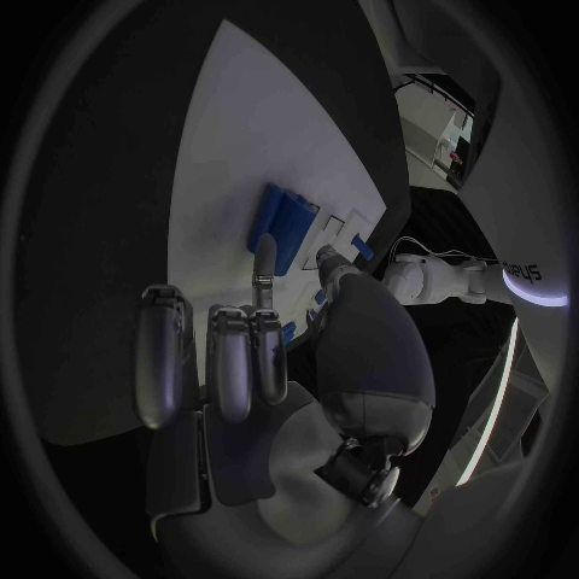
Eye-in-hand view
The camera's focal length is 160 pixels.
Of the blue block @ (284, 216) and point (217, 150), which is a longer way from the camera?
blue block @ (284, 216)

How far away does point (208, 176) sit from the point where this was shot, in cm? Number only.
9

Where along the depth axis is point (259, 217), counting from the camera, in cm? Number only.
13

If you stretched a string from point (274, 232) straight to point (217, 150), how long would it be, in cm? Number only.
7

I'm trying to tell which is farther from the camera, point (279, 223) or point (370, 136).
point (370, 136)

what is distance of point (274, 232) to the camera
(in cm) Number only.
13

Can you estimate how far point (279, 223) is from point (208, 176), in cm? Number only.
6

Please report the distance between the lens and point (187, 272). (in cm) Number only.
12

